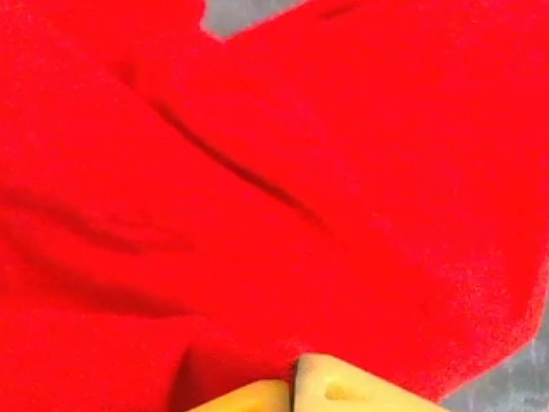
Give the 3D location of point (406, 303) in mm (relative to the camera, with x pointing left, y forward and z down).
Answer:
(-35, 180, 26)

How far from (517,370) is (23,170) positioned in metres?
0.22

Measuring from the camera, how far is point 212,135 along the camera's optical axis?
0.18 metres

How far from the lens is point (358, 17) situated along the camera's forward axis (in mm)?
214

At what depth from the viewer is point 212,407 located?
0.08 m

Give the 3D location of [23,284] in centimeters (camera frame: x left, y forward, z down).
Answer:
(6.2, 16.9, 1.9)

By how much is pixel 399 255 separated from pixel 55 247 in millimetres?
89

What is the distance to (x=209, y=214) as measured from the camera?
17.9 cm

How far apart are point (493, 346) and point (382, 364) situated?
3.5 cm

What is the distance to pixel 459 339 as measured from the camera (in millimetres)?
183

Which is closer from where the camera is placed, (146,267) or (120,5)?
(146,267)

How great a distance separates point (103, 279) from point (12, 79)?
5.7 cm

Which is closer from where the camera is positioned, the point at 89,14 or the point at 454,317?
the point at 454,317

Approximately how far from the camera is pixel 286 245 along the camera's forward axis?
0.593 ft

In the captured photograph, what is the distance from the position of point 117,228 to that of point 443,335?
0.09 metres

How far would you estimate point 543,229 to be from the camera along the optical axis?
0.19 m

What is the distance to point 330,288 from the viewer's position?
0.18 meters

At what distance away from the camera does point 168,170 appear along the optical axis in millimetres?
179

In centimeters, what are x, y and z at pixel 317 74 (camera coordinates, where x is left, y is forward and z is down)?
(-1.3, 20.6, -4.1)

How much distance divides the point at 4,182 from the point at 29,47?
0.122ft

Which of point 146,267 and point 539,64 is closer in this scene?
point 146,267
